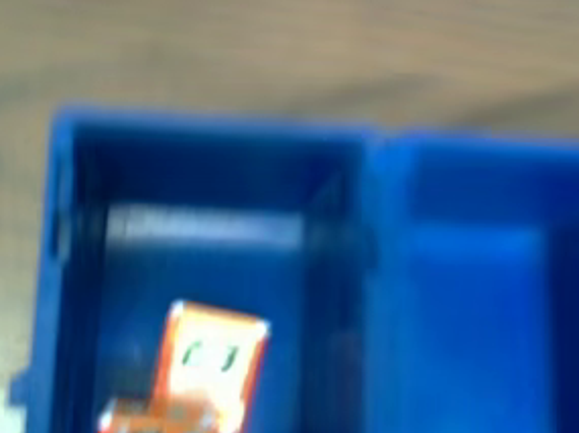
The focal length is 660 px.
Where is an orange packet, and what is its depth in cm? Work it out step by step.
Position in the image: (216, 338)
Edge pixels: (161, 352), (255, 379)
Apparent size = √((255 - 161)² + (379 - 352)²) = 98 px
Real size ≈ 3.4 cm
Distance = focal length · real size / apparent size = 660 · 3.4 / 98 = 22.9 cm
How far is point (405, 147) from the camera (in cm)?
19.7
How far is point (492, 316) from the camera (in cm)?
26.9
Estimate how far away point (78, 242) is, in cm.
20.0
